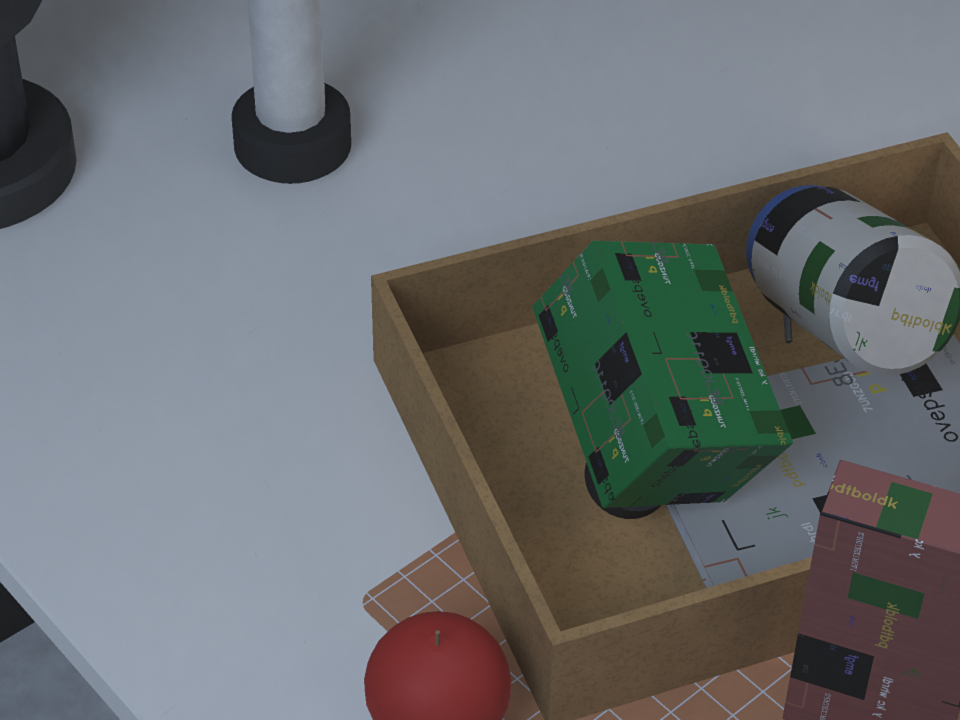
Tell me how far into the scene the box at pixel x=660, y=374 sits, measured from the camera. Answer in metres. Format: JSON

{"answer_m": 1.27}

what's the real distance the box at pixel x=660, y=374 to the jar at pixel x=855, y=278
Answer in metres. Format: JSON

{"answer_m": 0.14}

Okay, the jar at pixel x=855, y=278 versus point x=296, y=86: which one's closer to the camera? Format: JSON

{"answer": "jar at pixel x=855, y=278"}

Estimate the camera's range to point x=436, y=550. Answer in metres. Format: JSON

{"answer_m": 1.35}

